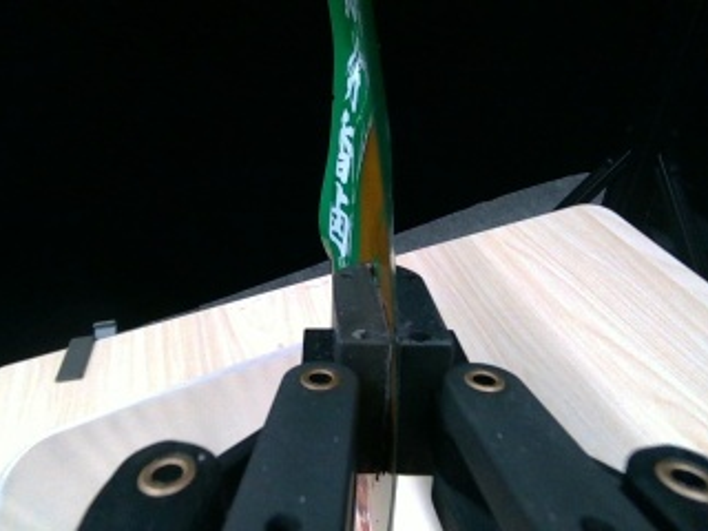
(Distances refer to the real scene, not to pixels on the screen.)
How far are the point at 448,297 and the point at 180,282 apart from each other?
73.6 centimetres

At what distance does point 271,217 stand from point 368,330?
93.4cm

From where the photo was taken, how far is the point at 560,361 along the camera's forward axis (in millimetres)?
363

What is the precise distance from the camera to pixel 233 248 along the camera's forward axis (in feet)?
3.28

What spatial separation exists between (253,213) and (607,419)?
773mm

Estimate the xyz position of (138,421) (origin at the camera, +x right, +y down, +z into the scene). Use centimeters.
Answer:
(-11.8, 8.5, 25.5)

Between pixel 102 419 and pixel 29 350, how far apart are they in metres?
0.94

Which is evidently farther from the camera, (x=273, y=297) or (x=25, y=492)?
(x=273, y=297)

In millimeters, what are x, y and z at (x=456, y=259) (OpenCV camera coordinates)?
(95, -5, 454)

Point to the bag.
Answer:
[359,167]

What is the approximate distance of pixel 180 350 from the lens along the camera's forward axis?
15.56 inches

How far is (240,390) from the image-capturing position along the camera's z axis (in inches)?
10.62

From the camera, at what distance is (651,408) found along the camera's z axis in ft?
1.09

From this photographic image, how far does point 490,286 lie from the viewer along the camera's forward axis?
42.6 centimetres

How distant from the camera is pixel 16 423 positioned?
350mm

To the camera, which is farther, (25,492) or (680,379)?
(680,379)

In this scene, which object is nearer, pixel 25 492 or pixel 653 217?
pixel 25 492

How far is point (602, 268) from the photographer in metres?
0.43
